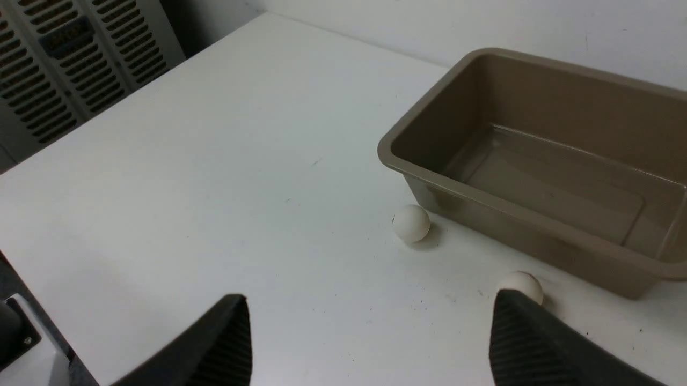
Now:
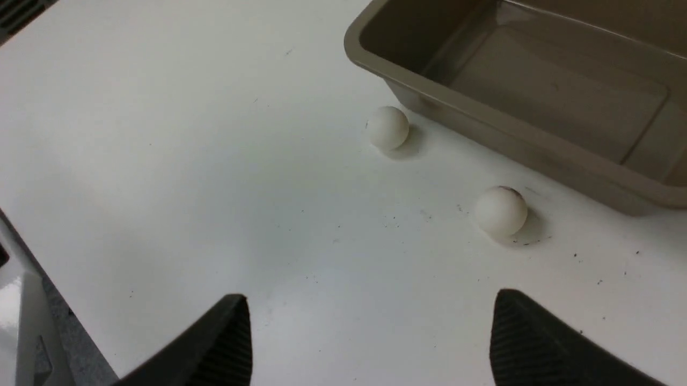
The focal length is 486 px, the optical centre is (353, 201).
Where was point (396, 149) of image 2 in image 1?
[419, 242]
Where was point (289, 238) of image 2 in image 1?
[324, 320]
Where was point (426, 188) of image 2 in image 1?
[448, 275]
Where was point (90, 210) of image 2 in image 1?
[127, 295]
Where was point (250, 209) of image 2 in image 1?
[285, 293]
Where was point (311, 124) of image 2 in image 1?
[339, 221]
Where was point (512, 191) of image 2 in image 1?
[529, 275]
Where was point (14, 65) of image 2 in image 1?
[53, 165]
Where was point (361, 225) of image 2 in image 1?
[391, 307]
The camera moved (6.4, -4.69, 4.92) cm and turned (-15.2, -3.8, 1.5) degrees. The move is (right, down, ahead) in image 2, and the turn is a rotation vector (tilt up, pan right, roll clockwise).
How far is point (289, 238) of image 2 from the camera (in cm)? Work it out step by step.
Same point in image 1: (324, 320)
Lens distortion: small
Without the rotation = (324, 320) rotated by (15.2, 3.8, -1.5) degrees = (358, 189)
Parallax in x = 358 - 289 = 69 px
Pixels from centre = 358 - 353 = 5 px
Depth = (focal length * move right - pixels from centre * move ahead) / parallax = (486 * 6.4 - 5 * 4.92) / 69 = (3110.4 - 24.6) / 69 = 3085.8 / 69 = 44.7 cm
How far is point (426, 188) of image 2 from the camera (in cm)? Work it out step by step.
Same point in image 1: (448, 275)
Lens distortion: small
Without the rotation = (448, 275) rotated by (15.2, 3.8, -1.5) degrees = (482, 142)
Parallax in x = 482 - 426 = 56 px
Pixels from centre = 482 - 353 = 129 px
Depth = (focal length * move right - pixels from centre * move ahead) / parallax = (486 * 6.4 - 129 * 4.92) / 56 = (3110.4 - 634.68) / 56 = 2475.72 / 56 = 44.2 cm
